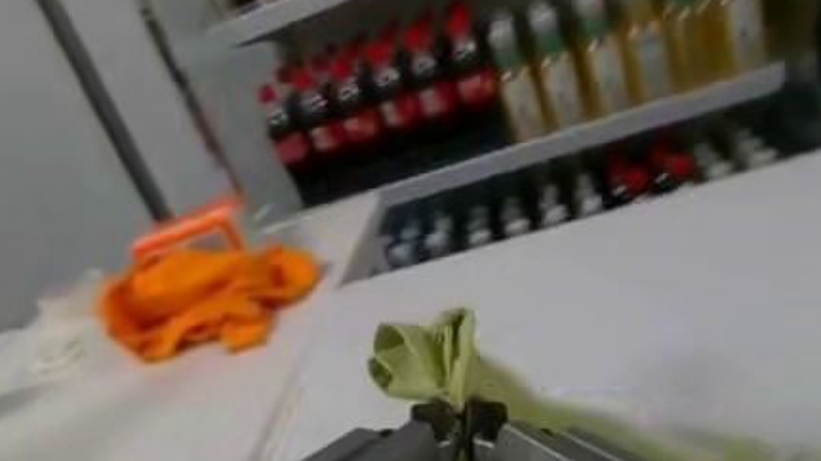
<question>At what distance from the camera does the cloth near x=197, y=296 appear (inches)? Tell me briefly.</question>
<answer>From the viewpoint of this photo, the cloth near x=197, y=296 is 27.8 in away.</answer>
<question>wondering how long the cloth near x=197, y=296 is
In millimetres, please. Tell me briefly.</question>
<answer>A ruler laid along the cloth near x=197, y=296 would read about 237 mm.</answer>
